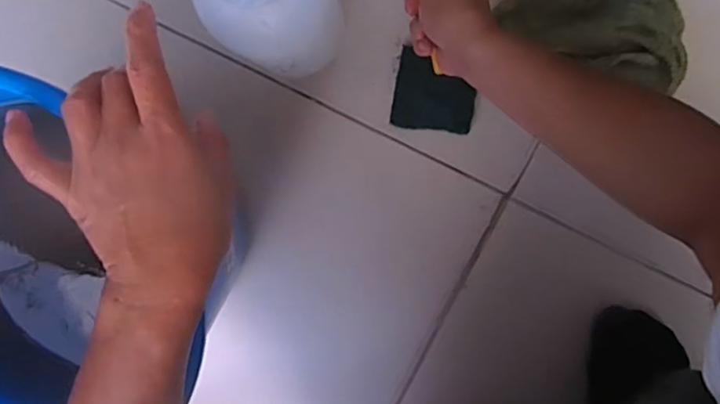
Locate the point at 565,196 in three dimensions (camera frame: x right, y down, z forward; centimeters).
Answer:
(19.5, -0.5, 55.0)

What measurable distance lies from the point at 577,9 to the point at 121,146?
0.404 m

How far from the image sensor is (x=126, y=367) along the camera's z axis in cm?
27.3

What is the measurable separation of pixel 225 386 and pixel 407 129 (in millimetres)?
324

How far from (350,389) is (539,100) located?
36.3 cm

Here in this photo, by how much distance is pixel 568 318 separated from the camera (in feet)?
1.886

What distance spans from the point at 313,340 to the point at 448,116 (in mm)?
270

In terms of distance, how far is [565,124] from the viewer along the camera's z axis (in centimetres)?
39.9

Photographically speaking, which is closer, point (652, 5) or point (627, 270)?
point (652, 5)

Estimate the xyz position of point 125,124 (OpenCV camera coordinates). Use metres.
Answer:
(-0.116, -0.038, 0.285)

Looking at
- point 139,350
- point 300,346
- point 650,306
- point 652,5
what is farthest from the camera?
point 300,346

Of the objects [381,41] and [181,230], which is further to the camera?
[381,41]

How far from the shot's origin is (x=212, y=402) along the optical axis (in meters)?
0.598

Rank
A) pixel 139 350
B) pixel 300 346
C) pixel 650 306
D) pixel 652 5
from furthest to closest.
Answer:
pixel 300 346 → pixel 650 306 → pixel 652 5 → pixel 139 350

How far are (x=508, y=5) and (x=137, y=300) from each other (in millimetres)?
414

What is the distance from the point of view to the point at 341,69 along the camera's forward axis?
0.549 metres

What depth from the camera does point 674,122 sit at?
0.357 m

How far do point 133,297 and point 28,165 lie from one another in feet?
0.273

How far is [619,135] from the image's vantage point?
1.226ft

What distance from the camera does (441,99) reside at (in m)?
0.541

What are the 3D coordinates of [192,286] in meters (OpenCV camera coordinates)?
(-0.081, 0.041, 0.280)

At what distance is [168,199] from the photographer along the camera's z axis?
0.279m

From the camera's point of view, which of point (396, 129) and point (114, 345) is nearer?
point (114, 345)
